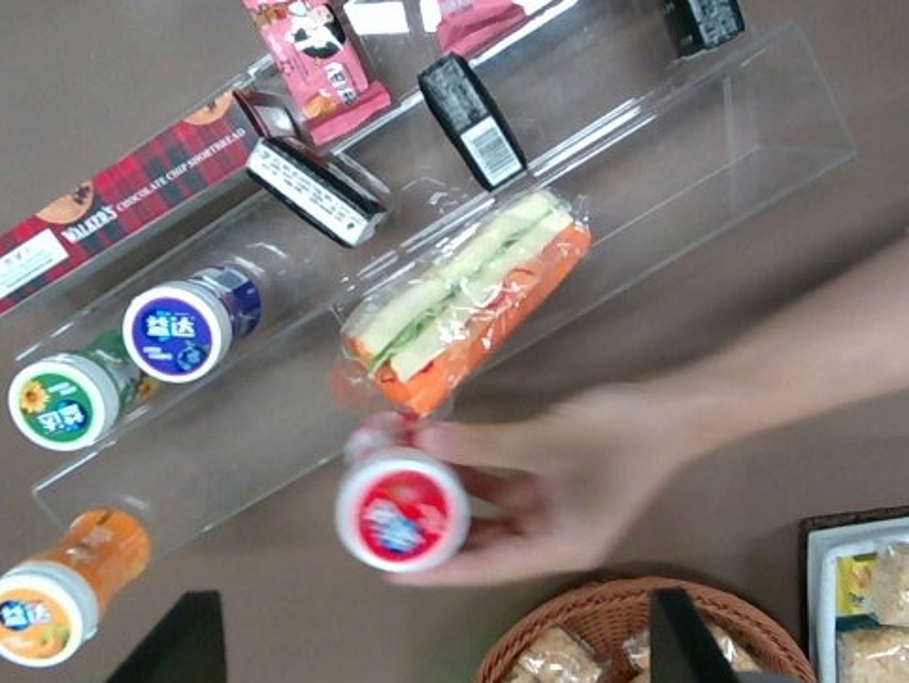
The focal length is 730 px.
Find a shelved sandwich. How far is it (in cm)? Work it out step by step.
Position in the image: (425, 331)
Edge pixels: (434, 256), (508, 333)
Size in pixels = sqrt((508 - 434)^2 + (333 - 256)^2) = 107 px
Actual size ≈ 5.0 cm
Distance = focal length * actual size / size in pixels = 730 * 5.0 / 107 = 34.1 cm
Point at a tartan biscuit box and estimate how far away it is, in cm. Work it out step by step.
Position in the image: (202, 151)
Edge pixels: (88, 181), (125, 238)
Size in pixels = sqrt((125 - 88)^2 + (238 - 181)^2) = 68 px
Actual size ≈ 3.9 cm
Distance = focal length * actual size / size in pixels = 730 * 3.9 / 68 = 41.9 cm
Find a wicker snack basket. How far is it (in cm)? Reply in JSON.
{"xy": [604, 610], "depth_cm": 61.1}
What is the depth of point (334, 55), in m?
0.456
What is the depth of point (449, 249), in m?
0.373
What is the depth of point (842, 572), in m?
0.561
